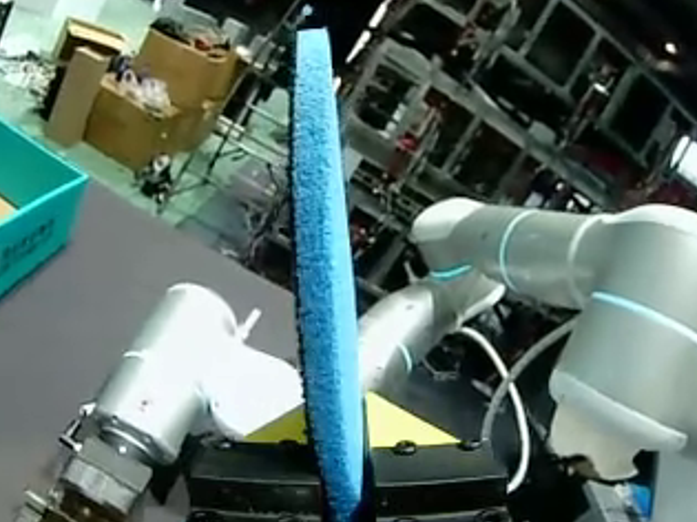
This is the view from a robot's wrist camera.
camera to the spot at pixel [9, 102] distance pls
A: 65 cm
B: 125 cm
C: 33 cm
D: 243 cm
D
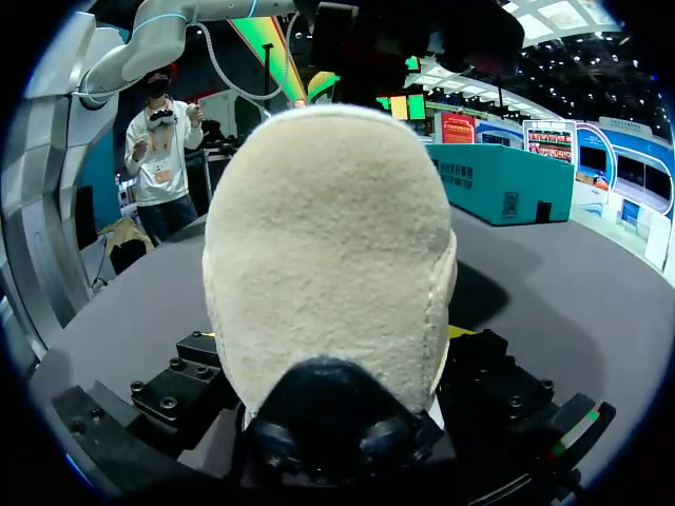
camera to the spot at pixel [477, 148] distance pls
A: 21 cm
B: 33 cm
B
